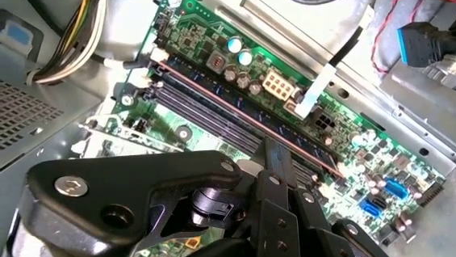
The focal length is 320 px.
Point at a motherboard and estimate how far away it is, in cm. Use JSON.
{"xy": [212, 90], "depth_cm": 19.0}
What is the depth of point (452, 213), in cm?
24.1
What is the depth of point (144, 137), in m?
0.221
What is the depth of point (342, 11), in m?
0.208
